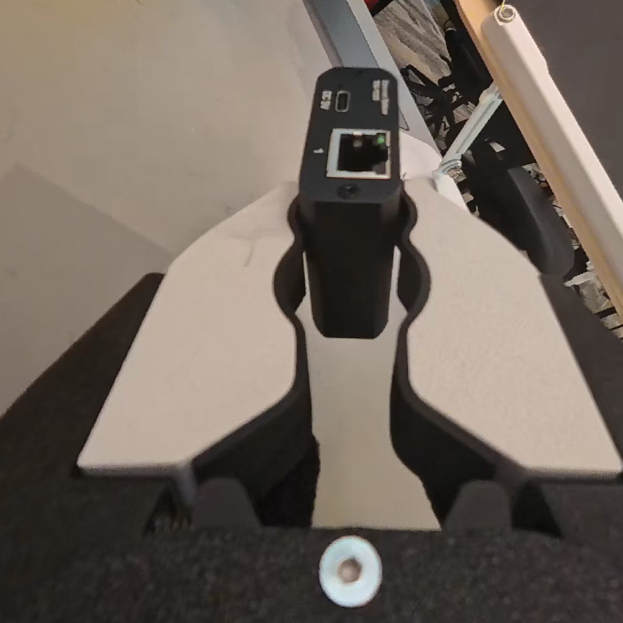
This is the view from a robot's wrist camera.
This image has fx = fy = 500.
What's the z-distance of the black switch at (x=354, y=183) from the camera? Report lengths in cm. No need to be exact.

~10 cm.

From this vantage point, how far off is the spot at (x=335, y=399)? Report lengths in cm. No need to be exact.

~23 cm.

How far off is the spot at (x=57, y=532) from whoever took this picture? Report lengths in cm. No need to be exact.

~6 cm.

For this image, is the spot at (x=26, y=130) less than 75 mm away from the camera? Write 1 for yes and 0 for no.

0

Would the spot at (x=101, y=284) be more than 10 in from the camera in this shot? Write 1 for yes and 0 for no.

0

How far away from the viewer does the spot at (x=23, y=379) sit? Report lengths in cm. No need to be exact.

~14 cm.

